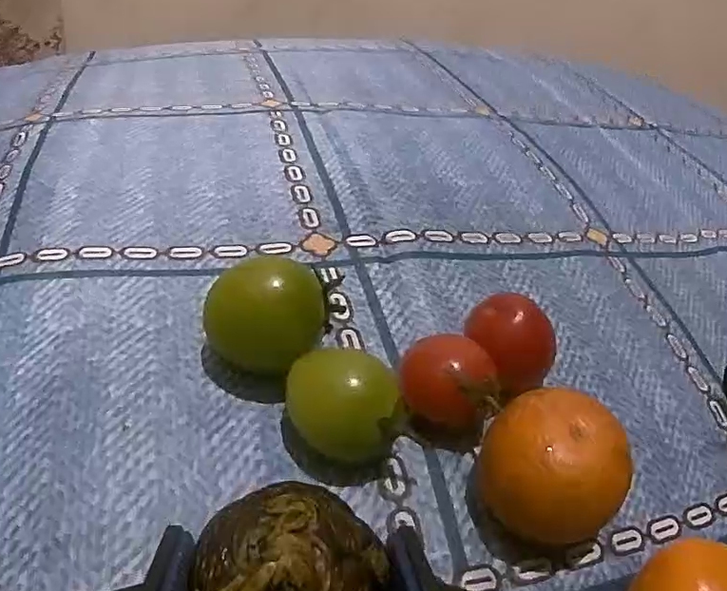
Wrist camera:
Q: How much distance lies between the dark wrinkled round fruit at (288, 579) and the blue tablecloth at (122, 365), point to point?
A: 8.9 cm
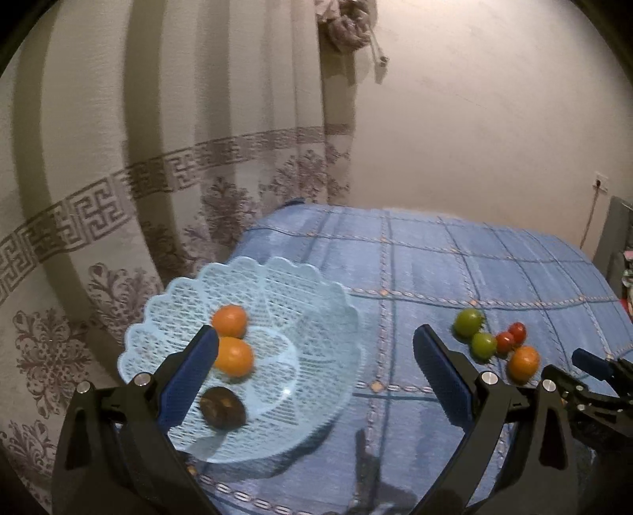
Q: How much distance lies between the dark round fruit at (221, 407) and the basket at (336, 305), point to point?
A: 13.6 cm
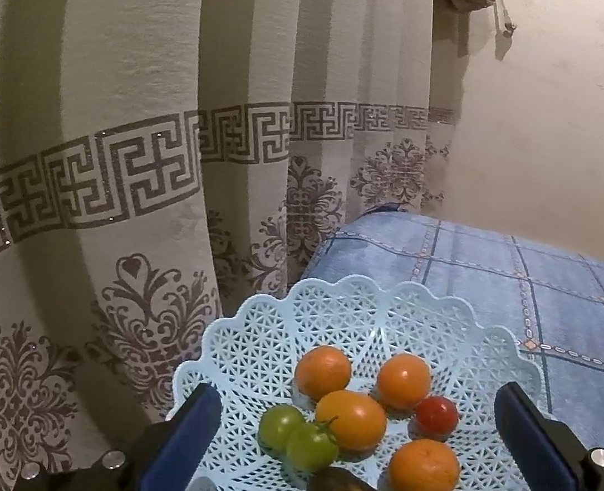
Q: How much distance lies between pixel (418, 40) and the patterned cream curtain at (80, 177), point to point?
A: 68.0 cm
